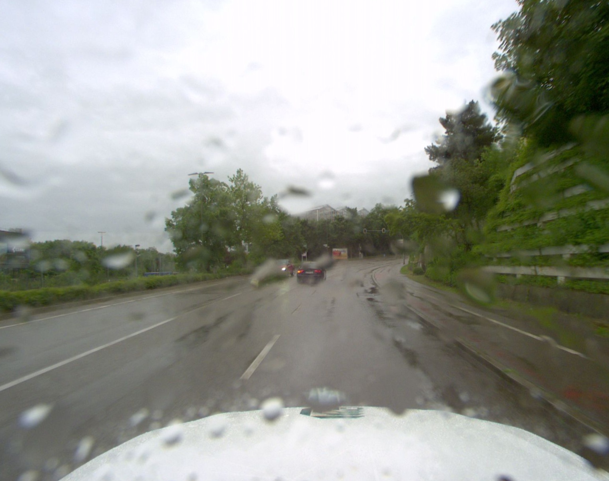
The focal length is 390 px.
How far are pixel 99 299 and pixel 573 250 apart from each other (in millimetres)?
15248

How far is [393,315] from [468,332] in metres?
3.27

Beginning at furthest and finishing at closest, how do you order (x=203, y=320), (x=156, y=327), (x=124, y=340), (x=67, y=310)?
(x=67, y=310) > (x=203, y=320) > (x=156, y=327) > (x=124, y=340)

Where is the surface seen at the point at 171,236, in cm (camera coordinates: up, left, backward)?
(21, 1008, -3043)

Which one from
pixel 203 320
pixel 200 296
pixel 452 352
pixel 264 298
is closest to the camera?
pixel 452 352

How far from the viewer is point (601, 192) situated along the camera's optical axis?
9.14 m

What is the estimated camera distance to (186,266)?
31.9m

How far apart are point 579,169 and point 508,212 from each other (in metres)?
3.91

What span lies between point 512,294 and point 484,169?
620 inches

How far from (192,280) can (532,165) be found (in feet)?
64.4

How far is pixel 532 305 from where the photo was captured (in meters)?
10.5

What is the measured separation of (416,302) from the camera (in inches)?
489

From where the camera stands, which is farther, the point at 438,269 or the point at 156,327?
the point at 438,269

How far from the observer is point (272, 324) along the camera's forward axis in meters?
8.92

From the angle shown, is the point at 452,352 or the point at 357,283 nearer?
the point at 452,352

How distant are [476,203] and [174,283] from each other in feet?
83.5

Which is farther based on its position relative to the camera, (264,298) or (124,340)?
(264,298)

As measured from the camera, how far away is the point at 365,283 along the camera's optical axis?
78.0 feet

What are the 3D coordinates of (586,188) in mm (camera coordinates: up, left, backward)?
(1379, -7543, -10014)

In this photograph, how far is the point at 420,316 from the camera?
381 inches

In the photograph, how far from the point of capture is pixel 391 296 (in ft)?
49.9

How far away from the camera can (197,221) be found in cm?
3687

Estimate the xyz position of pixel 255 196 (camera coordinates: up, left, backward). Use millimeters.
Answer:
(3985, 4525, -37244)
